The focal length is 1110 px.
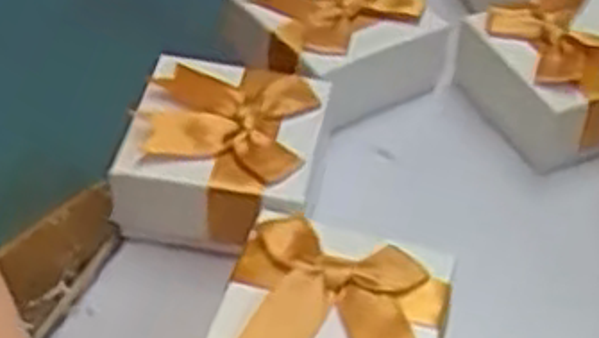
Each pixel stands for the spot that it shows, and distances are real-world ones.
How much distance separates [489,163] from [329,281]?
5.06 inches

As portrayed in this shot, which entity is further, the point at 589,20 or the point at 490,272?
the point at 589,20

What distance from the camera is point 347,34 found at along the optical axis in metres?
0.459

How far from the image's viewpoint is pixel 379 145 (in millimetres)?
470

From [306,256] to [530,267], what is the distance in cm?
10.7

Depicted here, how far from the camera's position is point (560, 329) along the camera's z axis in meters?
0.403

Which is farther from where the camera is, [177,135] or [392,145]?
[392,145]

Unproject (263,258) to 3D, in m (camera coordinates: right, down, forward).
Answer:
(-0.012, 0.029, 0.365)

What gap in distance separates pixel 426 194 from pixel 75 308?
0.150 metres

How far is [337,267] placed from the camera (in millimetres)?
359

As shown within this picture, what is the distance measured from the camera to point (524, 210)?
0.440m

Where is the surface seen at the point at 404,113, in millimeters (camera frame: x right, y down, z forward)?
(46, -24, 478)

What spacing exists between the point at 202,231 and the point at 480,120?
13.8 cm

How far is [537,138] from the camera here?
45.9 cm

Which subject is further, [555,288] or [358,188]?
[358,188]

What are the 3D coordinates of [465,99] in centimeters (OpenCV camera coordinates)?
(7.3, -3.1, 48.6)

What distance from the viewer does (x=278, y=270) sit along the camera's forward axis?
0.359 meters

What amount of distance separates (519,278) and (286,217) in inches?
4.09

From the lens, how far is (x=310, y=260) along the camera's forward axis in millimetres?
361

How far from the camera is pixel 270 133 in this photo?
0.412 m

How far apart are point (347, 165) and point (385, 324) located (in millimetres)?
129
